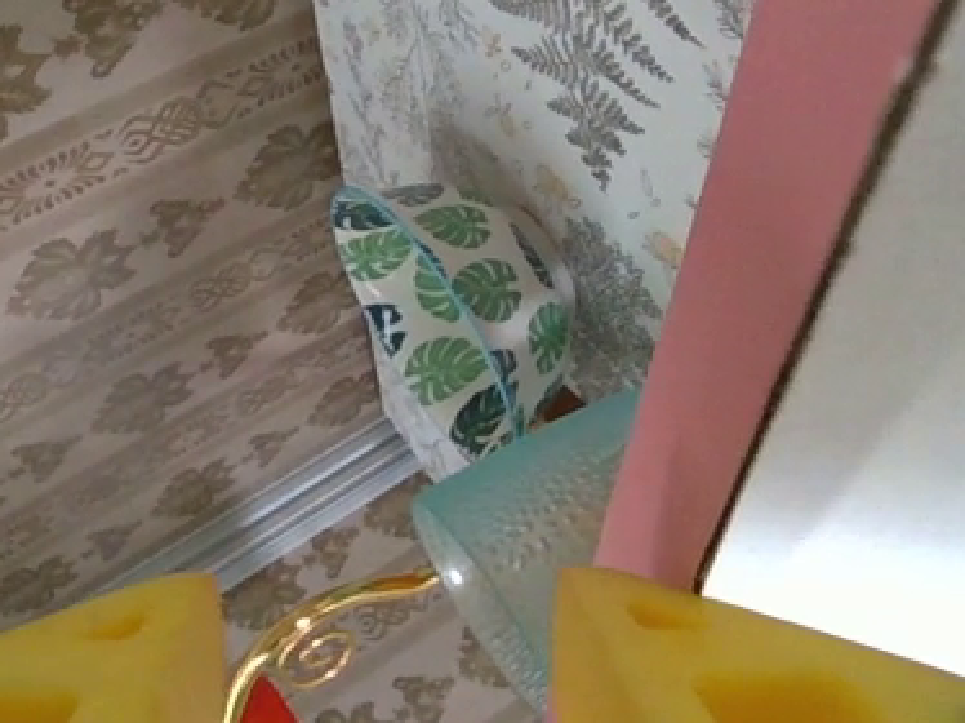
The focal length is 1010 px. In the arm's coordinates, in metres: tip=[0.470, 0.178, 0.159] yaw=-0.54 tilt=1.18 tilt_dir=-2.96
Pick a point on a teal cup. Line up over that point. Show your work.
Teal cup: pixel (507, 548)
Where the gripper would land: right of the image
Gap right in the image ≈ -0.018 m
Gap up in the image ≈ -0.182 m
Image right, in the arm's axes = (cos(yaw), sin(yaw)) = (cos(-0.54), sin(-0.54)) = (0.858, -0.514)
Image up, in the arm's axes = (-sin(yaw), cos(yaw)) = (0.514, 0.858)
Move = gap right × image right + gap up × image up = -0.018 × (0.858, -0.514) + (-0.182) × (0.514, 0.858) = (-0.109, -0.147) m
Goal = tip + move = (0.470, 0.178) + (-0.109, -0.147) = (0.361, 0.031) m
Distance to move = √((-0.109)² + (-0.147)²) = 0.183 m
Lined up already (within 0.02 m)? 0.183 ≥ 0.02, so no
